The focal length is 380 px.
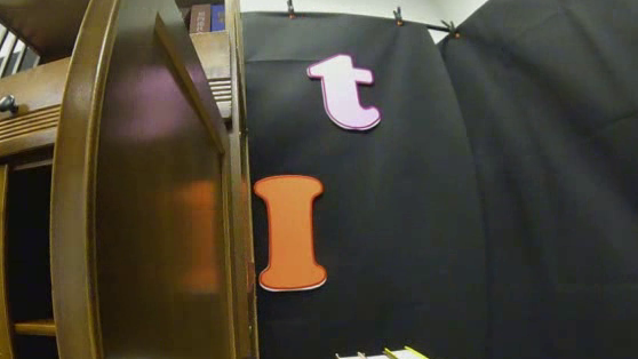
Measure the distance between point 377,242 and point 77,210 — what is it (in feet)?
3.032

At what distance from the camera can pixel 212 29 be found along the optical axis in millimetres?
706

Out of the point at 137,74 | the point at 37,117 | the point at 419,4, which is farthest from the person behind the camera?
the point at 419,4

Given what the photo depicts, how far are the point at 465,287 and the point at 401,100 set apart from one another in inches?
26.01

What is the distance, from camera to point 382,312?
913 mm

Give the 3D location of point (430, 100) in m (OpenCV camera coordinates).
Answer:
(0.366, -0.306, 1.148)

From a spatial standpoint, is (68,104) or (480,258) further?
(480,258)

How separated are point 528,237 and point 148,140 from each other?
989mm

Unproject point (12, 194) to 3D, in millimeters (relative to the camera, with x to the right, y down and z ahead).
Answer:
(-394, -4, 361)

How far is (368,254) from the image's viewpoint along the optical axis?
0.958m

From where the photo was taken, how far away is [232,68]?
16.80 inches

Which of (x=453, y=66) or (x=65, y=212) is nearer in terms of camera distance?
(x=65, y=212)

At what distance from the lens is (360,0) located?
1554 millimetres

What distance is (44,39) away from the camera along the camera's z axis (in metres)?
0.755

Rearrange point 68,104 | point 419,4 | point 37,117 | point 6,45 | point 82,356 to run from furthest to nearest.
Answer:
point 419,4 > point 6,45 > point 37,117 > point 68,104 > point 82,356

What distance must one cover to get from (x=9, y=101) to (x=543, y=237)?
44.55 inches

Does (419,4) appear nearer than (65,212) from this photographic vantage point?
No

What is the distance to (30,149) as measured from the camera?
1.175 feet

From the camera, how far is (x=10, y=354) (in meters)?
0.284

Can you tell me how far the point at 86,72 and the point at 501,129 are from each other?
1.116 metres

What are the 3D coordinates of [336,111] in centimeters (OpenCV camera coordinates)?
(5.7, -23.0, 107.8)

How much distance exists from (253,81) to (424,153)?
55.6 centimetres

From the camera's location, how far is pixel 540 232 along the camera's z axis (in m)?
0.848
